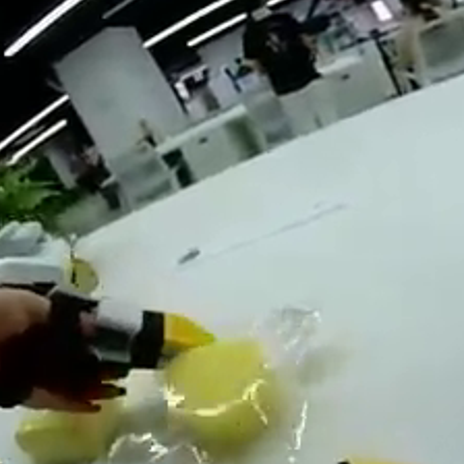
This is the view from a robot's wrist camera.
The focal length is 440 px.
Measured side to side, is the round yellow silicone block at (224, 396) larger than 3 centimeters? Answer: Yes
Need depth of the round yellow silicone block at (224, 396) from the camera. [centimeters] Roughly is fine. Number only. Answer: 27
